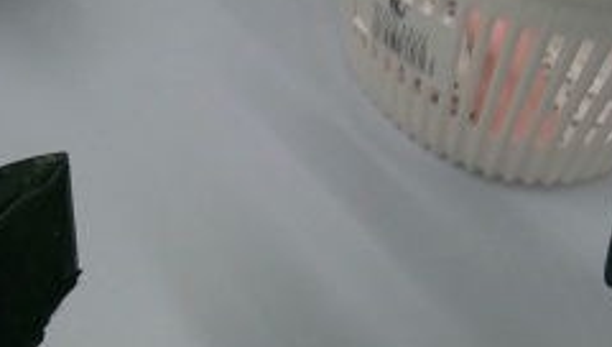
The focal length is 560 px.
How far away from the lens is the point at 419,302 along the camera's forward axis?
0.201m

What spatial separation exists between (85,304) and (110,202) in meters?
0.044

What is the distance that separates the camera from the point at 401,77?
0.691 feet

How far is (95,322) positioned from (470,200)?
14.9 centimetres

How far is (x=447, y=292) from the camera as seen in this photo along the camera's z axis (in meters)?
0.203

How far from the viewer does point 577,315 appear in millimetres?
196

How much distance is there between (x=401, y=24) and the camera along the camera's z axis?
18.9 cm

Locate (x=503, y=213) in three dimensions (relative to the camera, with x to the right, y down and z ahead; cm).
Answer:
(7.6, 1.5, 21.9)

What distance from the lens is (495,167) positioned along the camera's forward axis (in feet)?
0.715

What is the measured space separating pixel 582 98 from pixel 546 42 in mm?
29

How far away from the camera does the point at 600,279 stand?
0.203m

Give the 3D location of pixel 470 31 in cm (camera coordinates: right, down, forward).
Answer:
(5.2, -4.5, 17.5)

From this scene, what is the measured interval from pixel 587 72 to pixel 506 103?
0.030m

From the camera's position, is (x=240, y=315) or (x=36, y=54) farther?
(x=36, y=54)

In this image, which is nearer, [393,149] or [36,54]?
[393,149]

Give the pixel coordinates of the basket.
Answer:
(562,42)

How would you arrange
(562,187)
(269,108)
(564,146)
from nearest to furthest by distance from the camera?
(564,146), (562,187), (269,108)

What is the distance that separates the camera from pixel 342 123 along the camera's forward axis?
0.813 feet
